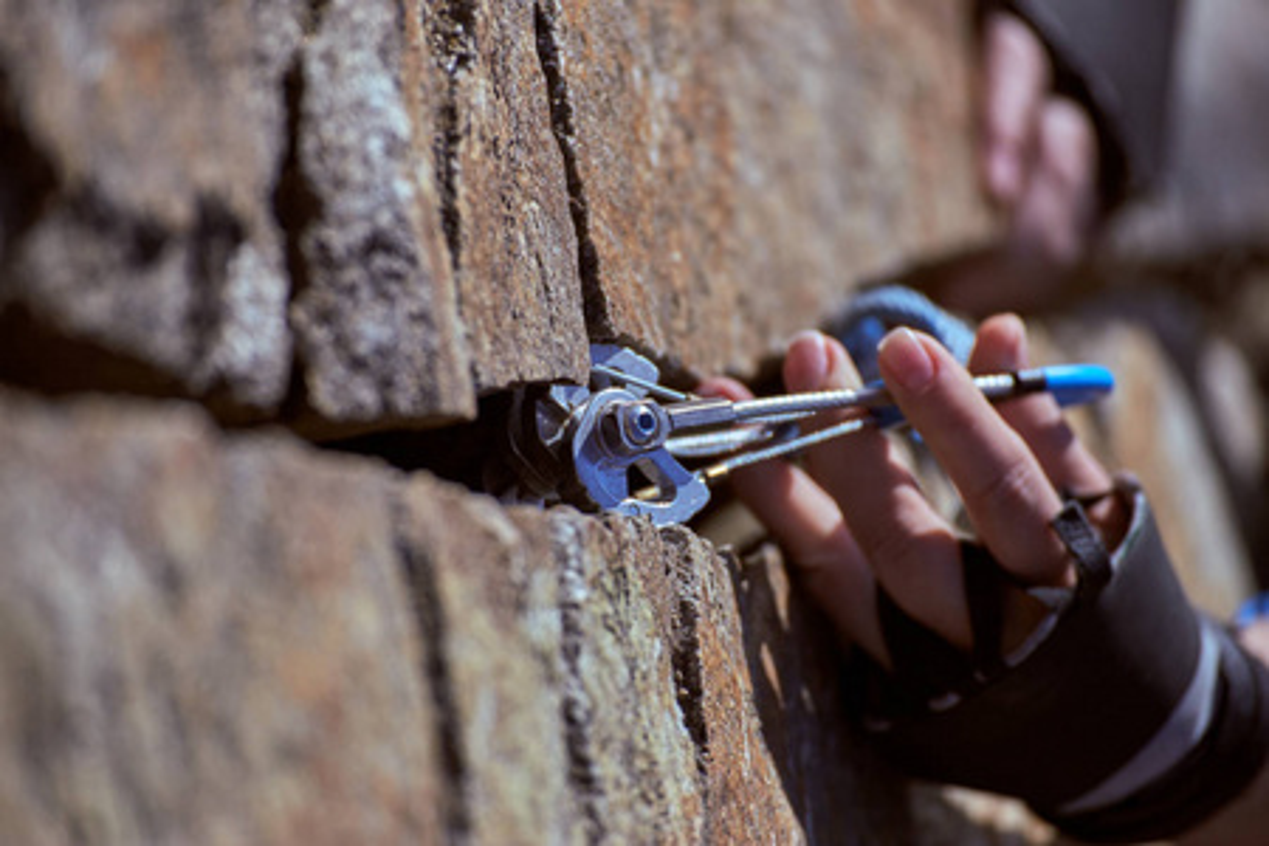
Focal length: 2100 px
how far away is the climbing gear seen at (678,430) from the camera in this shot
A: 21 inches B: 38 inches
A
